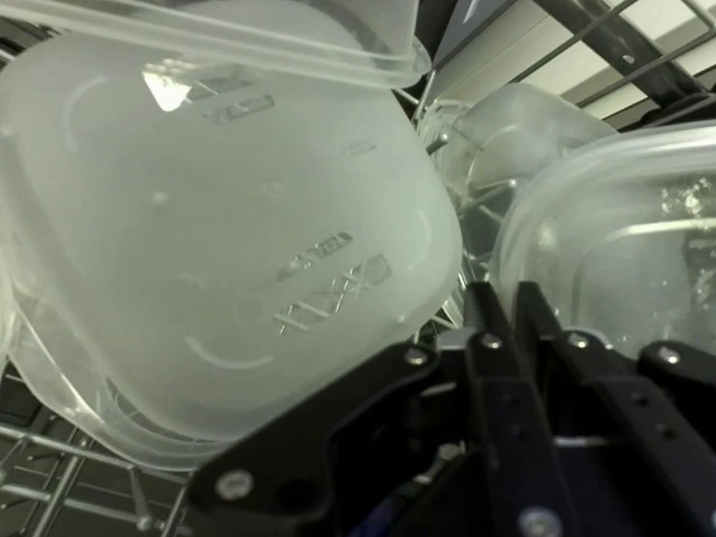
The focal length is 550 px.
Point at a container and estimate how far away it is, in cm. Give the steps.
Location: (223, 206)
Edge pixels: (9, 230), (437, 308)
Size in the image = sqrt((437 - 9)^2 + (308 - 230)^2) = 435 px
Physical size ≈ 13.4 cm
Depth = focal length * physical size / size in the image = 550 * 13.4 / 435 = 16.9 cm
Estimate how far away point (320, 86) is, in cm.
19.8
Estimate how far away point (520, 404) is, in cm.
9.7
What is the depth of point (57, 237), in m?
0.153
